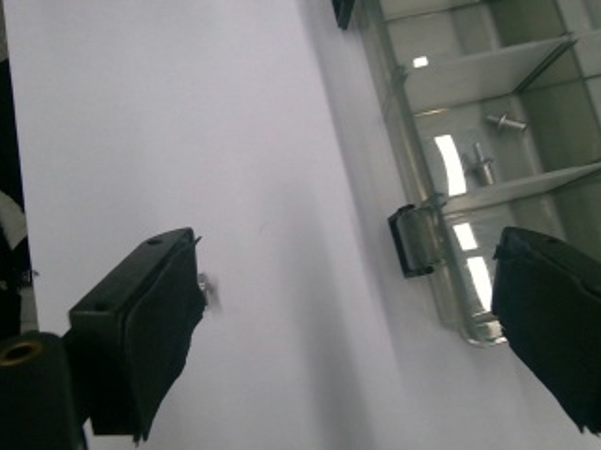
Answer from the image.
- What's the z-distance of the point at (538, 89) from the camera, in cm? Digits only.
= 17.0
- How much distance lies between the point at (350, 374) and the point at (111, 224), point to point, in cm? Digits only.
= 12.3
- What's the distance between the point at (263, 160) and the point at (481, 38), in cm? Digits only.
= 11.9
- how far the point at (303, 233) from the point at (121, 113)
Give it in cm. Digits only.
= 10.2
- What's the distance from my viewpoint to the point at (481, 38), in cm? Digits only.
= 19.1
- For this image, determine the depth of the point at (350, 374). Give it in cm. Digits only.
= 17.1
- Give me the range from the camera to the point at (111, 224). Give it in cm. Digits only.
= 18.3
